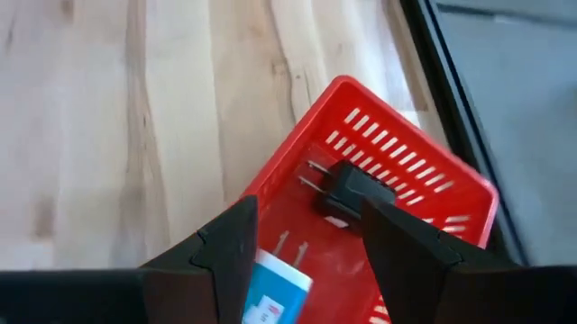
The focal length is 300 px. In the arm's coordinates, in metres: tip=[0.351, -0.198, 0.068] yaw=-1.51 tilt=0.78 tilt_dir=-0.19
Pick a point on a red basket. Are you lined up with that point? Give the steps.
Red basket: pixel (388, 171)
Spot straight below the gripper: (272, 239)
Gap right in the picture ≈ 0.071 m
Gap up in the picture ≈ 0.043 m
Picture right, in the arm's axes = (cos(yaw), sin(yaw)) = (cos(-1.51), sin(-1.51)) = (0.061, -0.998)
Picture up, in the arm's axes = (-sin(yaw), cos(yaw)) = (0.998, 0.061)
Move = gap right × picture right + gap up × picture up = 0.071 × (0.061, -0.998) + 0.043 × (0.998, 0.061) = (0.047, -0.068) m
Goal = tip + move = (0.351, -0.198) + (0.047, -0.068) = (0.398, -0.266) m
Distance to move = √(0.047² + (-0.068)²) = 0.083 m
Lined up (within 0.02 m)? 0.083 ≥ 0.02, so no
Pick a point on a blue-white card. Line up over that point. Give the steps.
Blue-white card: pixel (275, 288)
Spot straight below the gripper: (272, 239)
Gap right in the picture ≈ -0.005 m
Gap up in the picture ≈ -0.027 m
Picture right, in the arm's axes = (cos(yaw), sin(yaw)) = (cos(-1.51), sin(-1.51)) = (0.061, -0.998)
Picture up, in the arm's axes = (-sin(yaw), cos(yaw)) = (0.998, 0.061)
Move = gap right × picture right + gap up × picture up = -0.005 × (0.061, -0.998) + (-0.027) × (0.998, 0.061) = (-0.027, 0.003) m
Goal = tip + move = (0.351, -0.198) + (-0.027, 0.003) = (0.324, -0.195) m
Distance to move = √((-0.027)² + 0.003²) = 0.027 m
Lined up already (within 0.02 m)? 0.027 ≥ 0.02, so no
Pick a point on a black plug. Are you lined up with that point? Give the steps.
Black plug: pixel (347, 184)
Spot straight below the gripper: (272, 239)
Gap right in the picture ≈ 0.042 m
Gap up in the picture ≈ 0.033 m
Picture right, in the arm's axes = (cos(yaw), sin(yaw)) = (cos(-1.51), sin(-1.51)) = (0.061, -0.998)
Picture up, in the arm's axes = (-sin(yaw), cos(yaw)) = (0.998, 0.061)
Move = gap right × picture right + gap up × picture up = 0.042 × (0.061, -0.998) + 0.033 × (0.998, 0.061) = (0.035, -0.040) m
Goal = tip + move = (0.351, -0.198) + (0.035, -0.040) = (0.386, -0.238) m
Distance to move = √(0.035² + (-0.040)²) = 0.053 m
Lined up (within 0.02 m)? 0.053 ≥ 0.02, so no
